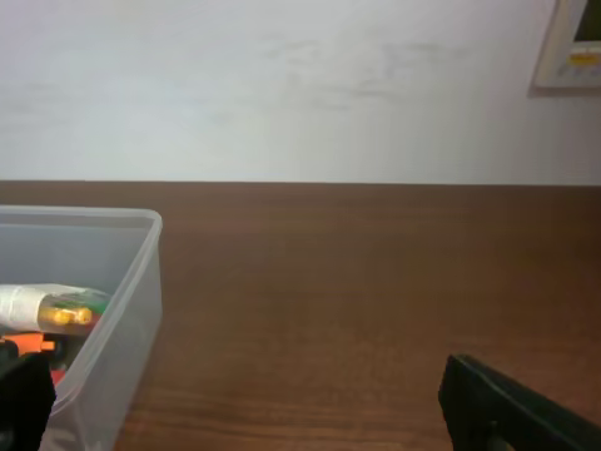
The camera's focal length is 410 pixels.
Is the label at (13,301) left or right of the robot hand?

left

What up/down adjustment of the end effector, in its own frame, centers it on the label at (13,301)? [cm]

10.4 cm down

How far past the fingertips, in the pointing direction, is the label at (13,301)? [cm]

17.4 cm

